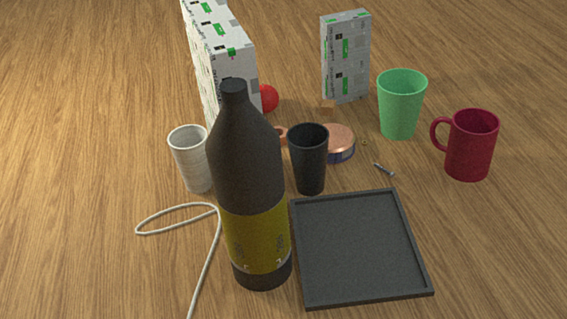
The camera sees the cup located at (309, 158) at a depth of seventy-seven centimetres.
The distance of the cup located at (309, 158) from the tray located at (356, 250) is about sixteen centimetres.
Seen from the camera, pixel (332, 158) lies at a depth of eighty-eight centimetres.
